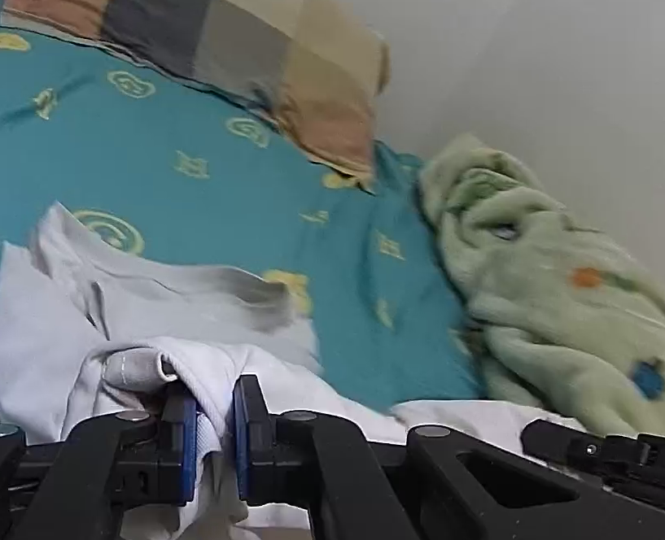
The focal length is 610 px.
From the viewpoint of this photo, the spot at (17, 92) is 58.5 cm away.
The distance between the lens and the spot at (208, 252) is 59.1 cm.
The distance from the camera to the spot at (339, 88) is 102.5 cm.
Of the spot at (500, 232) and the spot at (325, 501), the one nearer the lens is the spot at (325, 501).
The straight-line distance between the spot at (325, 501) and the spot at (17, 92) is 64.3 cm.
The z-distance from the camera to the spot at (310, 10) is 101.9 cm.
